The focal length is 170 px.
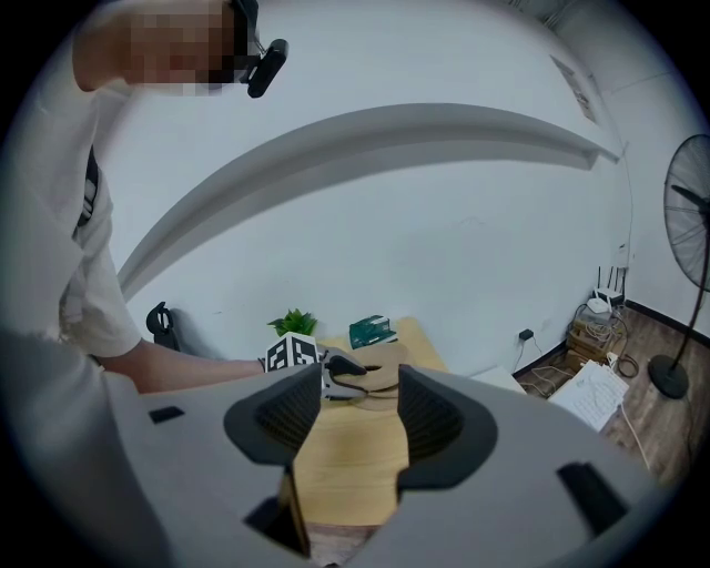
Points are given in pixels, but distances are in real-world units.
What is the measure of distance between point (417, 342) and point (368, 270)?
322 millimetres

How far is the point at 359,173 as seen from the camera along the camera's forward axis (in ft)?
1.875

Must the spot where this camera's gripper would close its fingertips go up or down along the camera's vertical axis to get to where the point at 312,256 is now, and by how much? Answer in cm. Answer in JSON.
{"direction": "up", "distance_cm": 15.7}

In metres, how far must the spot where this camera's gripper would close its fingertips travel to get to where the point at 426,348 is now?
0.459

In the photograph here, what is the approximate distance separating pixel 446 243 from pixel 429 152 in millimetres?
381

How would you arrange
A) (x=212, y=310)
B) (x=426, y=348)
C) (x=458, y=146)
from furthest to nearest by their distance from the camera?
(x=212, y=310) → (x=458, y=146) → (x=426, y=348)

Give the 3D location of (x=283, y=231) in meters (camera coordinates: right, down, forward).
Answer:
(-0.294, -0.208, 0.628)

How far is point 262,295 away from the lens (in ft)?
2.283

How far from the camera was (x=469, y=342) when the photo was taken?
0.732m

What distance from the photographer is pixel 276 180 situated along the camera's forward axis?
578 mm

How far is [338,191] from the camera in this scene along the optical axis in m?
0.589

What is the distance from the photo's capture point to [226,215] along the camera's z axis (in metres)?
0.614

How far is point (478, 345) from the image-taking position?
0.738m

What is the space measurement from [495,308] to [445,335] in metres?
0.297

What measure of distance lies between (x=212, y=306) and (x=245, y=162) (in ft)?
2.371

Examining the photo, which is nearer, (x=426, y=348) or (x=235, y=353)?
(x=426, y=348)

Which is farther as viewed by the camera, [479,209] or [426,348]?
[479,209]

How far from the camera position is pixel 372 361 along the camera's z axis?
0.406 m

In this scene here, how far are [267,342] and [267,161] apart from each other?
80.3 cm

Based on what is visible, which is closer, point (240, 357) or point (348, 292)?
point (348, 292)

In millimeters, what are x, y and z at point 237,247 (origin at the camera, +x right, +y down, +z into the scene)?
(-528, -156, 648)

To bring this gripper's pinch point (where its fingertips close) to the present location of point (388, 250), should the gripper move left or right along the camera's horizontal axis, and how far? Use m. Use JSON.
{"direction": "right", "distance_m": 0.133}

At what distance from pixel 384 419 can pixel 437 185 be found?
785 mm

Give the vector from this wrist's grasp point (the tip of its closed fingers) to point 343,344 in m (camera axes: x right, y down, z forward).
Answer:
(-0.046, 0.197, 0.546)

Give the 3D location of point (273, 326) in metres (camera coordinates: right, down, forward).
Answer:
(-0.390, 0.207, 0.727)

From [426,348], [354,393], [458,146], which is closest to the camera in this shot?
[354,393]

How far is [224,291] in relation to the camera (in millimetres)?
700
